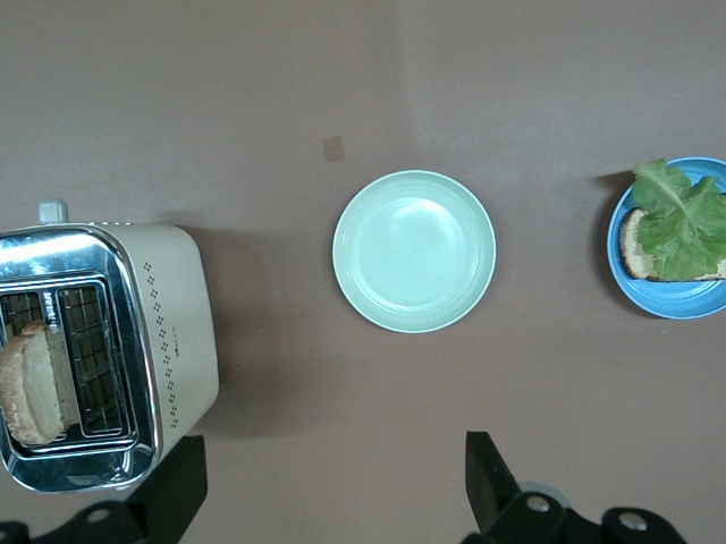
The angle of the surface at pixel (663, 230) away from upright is 64°.
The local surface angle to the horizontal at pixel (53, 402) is 89°.
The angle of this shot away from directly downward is 6°.
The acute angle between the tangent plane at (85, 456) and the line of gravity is 87°.
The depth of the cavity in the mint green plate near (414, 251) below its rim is 13 mm.
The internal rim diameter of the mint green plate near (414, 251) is 187 mm.
